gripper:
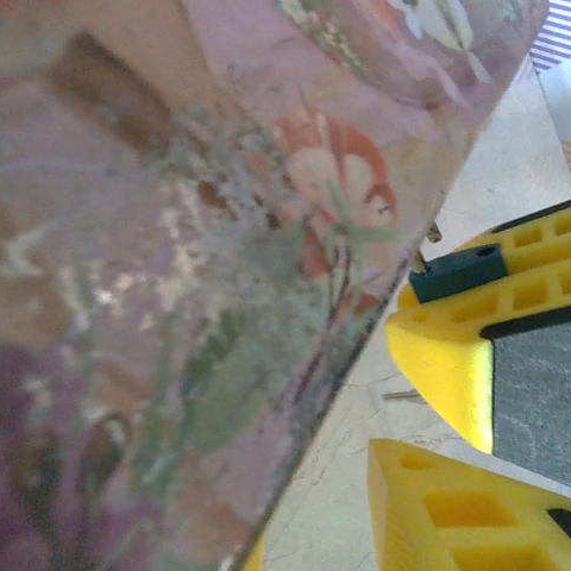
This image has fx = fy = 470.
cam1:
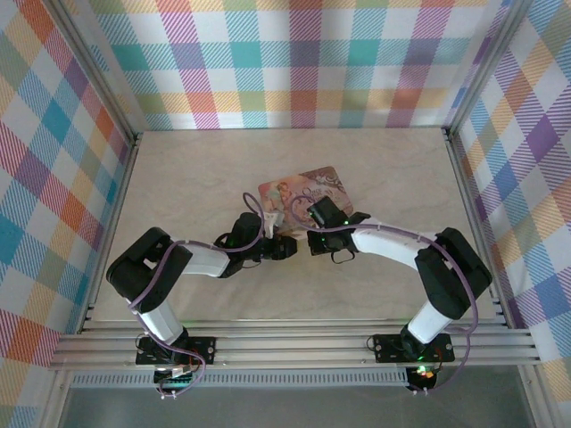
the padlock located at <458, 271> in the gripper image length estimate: 0.02 metres
